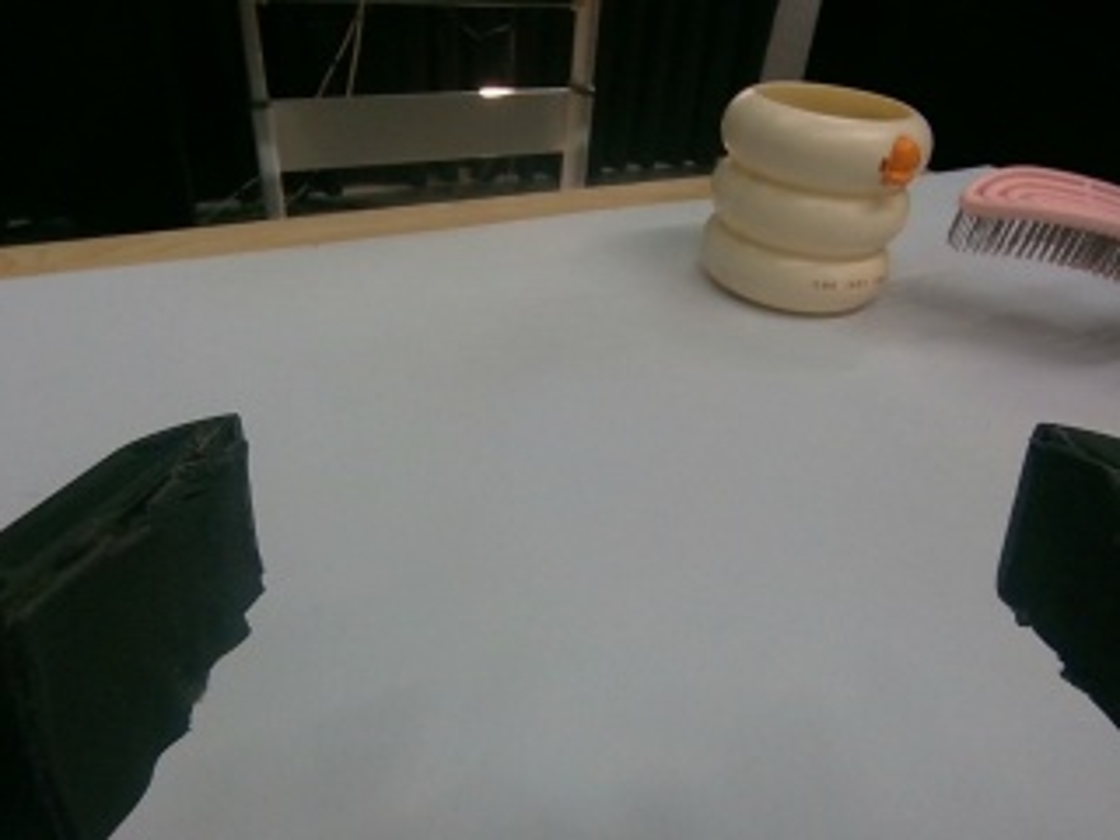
[request] To help someone find the hairbrush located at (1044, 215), should I tell them to look right of the cup in the image?
[reply] yes
[request] Should a rope on the cup be pulled leftwards to centre it in the frame?
[reply] yes
[request] From the point of view of a person staring straight into this camera, is the hairbrush toward their right or left?
[reply] left
